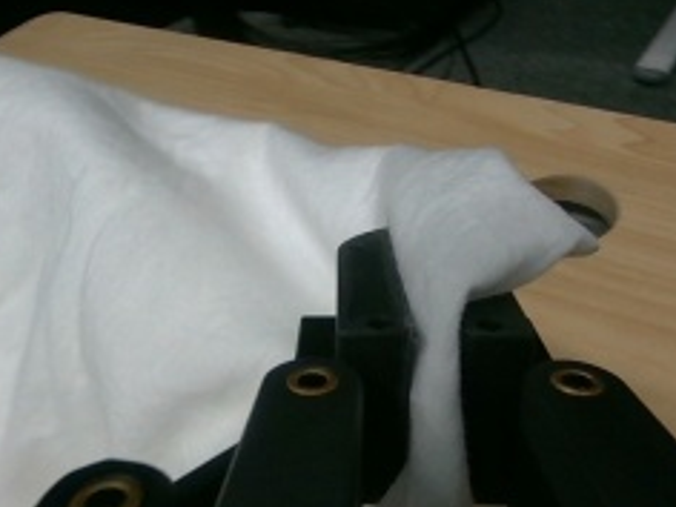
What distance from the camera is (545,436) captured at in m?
0.065

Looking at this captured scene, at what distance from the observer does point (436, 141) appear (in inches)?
14.14

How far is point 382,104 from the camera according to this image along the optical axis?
0.398 m

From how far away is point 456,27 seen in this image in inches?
68.86

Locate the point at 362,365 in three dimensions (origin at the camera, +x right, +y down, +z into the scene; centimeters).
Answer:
(0.3, 1.4, 8.0)

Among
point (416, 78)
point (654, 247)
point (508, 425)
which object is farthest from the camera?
point (416, 78)

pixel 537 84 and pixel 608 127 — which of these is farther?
pixel 537 84

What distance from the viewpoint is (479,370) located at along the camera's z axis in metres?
0.080

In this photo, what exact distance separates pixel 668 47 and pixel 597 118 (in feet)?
4.332

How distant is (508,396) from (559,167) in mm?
271

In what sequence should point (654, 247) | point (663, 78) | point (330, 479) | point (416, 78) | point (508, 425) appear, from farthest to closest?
point (663, 78), point (416, 78), point (654, 247), point (508, 425), point (330, 479)

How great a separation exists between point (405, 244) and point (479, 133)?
0.268 m

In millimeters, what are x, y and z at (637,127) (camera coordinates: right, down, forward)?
(163, -69, 336)

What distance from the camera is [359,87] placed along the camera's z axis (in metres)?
0.418

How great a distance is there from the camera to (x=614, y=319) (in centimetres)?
25.2

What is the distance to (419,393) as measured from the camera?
0.272 feet

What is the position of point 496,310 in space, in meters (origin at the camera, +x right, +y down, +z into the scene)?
(0.022, 0.008, 0.087)

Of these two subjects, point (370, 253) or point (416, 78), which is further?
point (416, 78)

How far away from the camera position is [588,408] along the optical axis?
0.068 m

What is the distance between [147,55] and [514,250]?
492mm

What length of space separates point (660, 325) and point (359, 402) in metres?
0.218

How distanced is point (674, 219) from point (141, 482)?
0.941 feet
